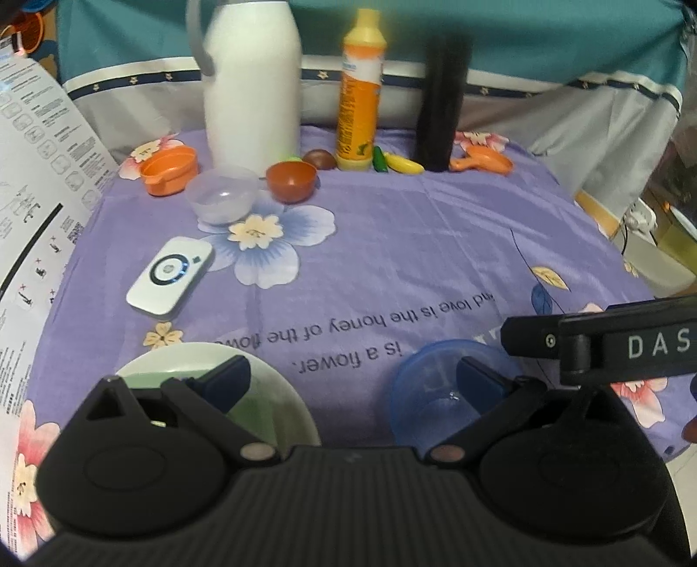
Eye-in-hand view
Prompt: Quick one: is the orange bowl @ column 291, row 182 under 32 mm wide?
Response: No.

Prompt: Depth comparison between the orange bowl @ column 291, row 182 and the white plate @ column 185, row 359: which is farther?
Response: The orange bowl is more distant.

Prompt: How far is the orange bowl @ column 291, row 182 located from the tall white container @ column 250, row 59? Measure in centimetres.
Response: About 17.1 cm.

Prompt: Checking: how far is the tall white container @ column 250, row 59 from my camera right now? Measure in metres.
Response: 0.313 m from the camera.

